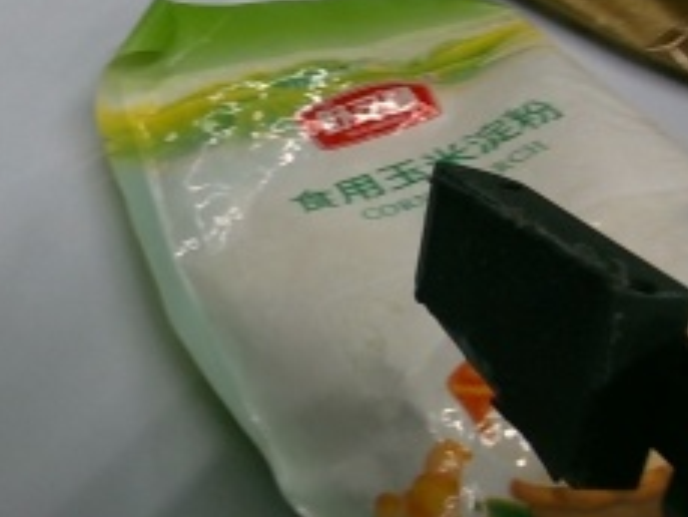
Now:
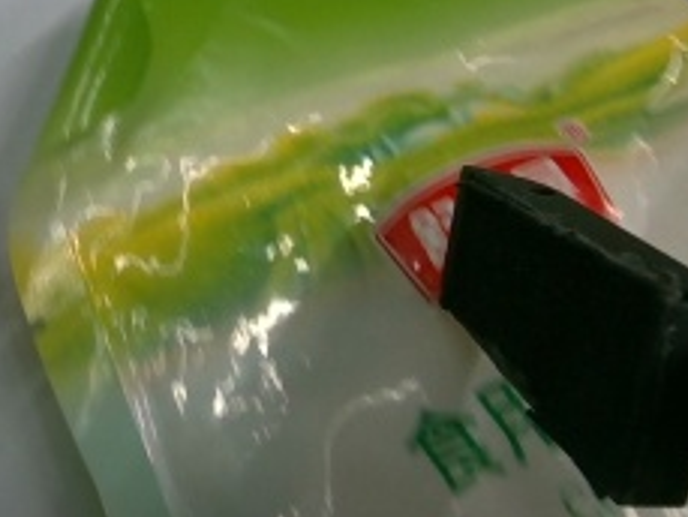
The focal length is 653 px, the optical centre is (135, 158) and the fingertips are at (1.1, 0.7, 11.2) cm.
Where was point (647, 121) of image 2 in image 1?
[474, 71]
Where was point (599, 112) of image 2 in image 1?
[446, 69]
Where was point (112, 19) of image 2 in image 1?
[154, 21]
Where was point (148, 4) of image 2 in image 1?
[180, 18]
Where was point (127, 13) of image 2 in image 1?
[163, 15]
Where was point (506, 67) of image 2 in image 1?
[395, 50]
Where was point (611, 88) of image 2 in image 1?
[456, 57]
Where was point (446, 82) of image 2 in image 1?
[354, 55]
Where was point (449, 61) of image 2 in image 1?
[359, 47]
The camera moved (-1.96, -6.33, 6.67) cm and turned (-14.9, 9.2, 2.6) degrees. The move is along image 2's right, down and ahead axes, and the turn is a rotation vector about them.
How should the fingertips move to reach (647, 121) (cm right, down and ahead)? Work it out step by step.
Match in image 1: (474, 71)
Lens distortion: small
Corrected for the turn = (474, 71) rotated by (14.9, -9.2, -2.6) degrees = (361, -113)
Shift in x = 361 - 647 = -286 px
Pixels from centre = 361 - 135 = 226 px
Depth = (focal length * move right - pixels from centre * move ahead) / shift = (653 * (-1.96) - 226 * 6.67) / (-286) = (-1279.88 - 1507.42) / (-286) = -2787.3 / (-286) = 9.7 cm
Right of the camera ≈ 7.8 cm
Down from the camera ≈ -0.6 cm
Offset = (right, down, depth) - fingertips = (7.8, -0.6, 9.7) - (1.1, 0.7, 11.2) = (6.7, -1.3, -1.5) cm
Is that point where the fingertips would close? no
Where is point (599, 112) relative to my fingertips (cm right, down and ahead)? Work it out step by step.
Match in image 1: (446, 69)
Lens distortion: small
Corrected for the turn = (446, 69) rotated by (14.9, -9.2, -2.6) degrees = (334, -116)
Shift in x = 334 - 599 = -265 px
Pixels from centre = 334 - 135 = 199 px
Depth = (focal length * move right - pixels from centre * move ahead) / shift = (653 * (-1.96) - 199 * 6.67) / (-265) = (-1279.88 - 1327.33) / (-265) = -2607.21 / (-265) = 9.8 cm
Right of the camera = (x - centre x) * depth / focal length = (599 - 135) * 9.8 / 653 = 7.0 cm
Down from the camera = (y - centre y) * depth / focal length = (112 - 158) * 9.8 / 653 = -0.7 cm
Offset = (right, down, depth) - fingertips = (7.0, -0.7, 9.8) - (1.1, 0.7, 11.2) = (5.9, -1.4, -1.4) cm
Is that point where the fingertips would close? no
